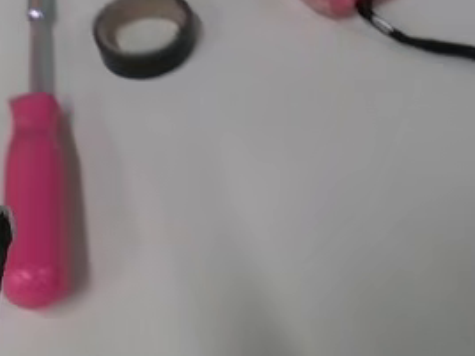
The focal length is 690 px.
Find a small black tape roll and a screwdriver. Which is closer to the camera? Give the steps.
Small black tape roll: pixel (149, 4), depth: about 30.3 cm
Screwdriver: pixel (36, 282), depth: about 21.3 cm
Depths: 21.3 < 30.3
Closer to the camera: screwdriver
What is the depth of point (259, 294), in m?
0.219
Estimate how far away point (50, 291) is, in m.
0.214
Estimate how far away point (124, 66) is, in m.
0.282
